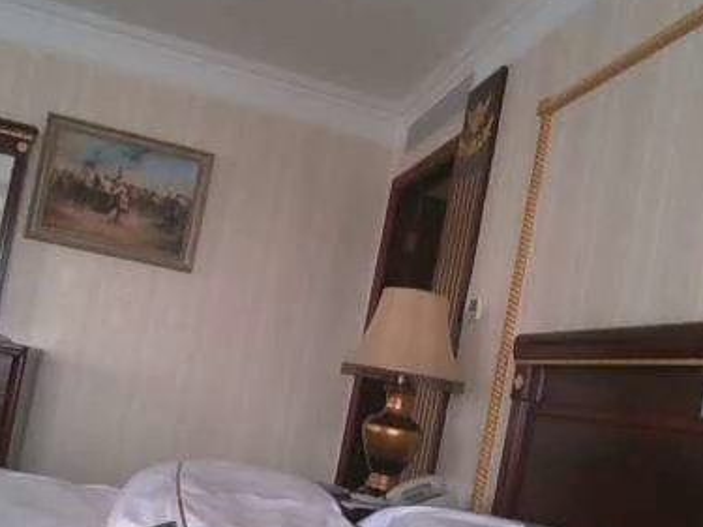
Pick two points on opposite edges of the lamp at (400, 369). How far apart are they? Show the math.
Real span ≈ 57.6 cm
Endpoints: (388, 287), (414, 454)
Span in pixels = √((414 − 388)² + (454 − 287)²) = 169 px
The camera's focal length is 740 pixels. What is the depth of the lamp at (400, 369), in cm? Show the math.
Depth = focal length × real span / span in pixels = 740 × 57.6 / 169 = 252.2 cm
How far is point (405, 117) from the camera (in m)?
3.75
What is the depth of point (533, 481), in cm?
193.6
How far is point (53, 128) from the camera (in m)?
3.41
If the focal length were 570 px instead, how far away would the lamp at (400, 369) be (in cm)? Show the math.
Depth = focal length × real span / span in pixels = 570 × 57.6 / 169 = 194.3 cm
